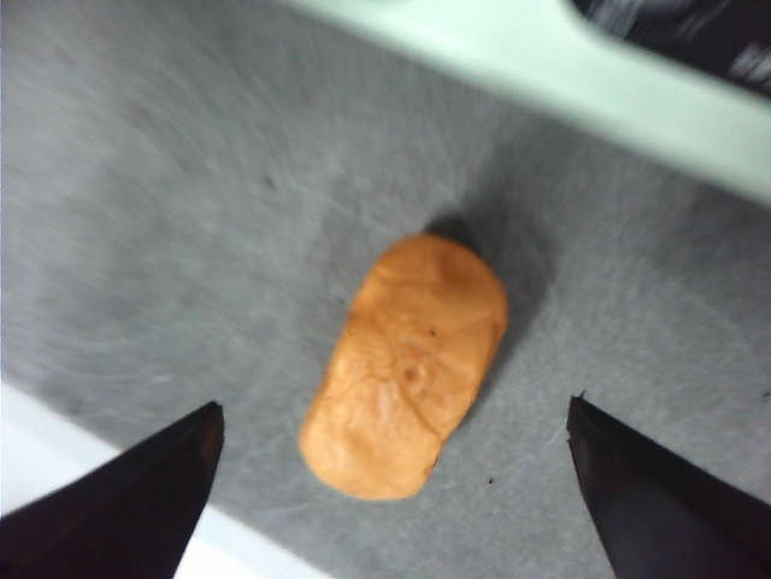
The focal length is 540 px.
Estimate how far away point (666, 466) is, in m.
0.090
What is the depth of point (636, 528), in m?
0.094
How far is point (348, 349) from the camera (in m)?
0.172
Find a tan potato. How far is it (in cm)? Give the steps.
Pixel: (424, 328)
Endpoints: (349, 495), (460, 245)
Apparent size = √((460 − 349)² + (495 − 245)²) = 274 px
Physical size ≈ 9.0 cm
Depth = focal length × physical size ÷ apparent size = 540 × 9.0 ÷ 274 = 17.7 cm
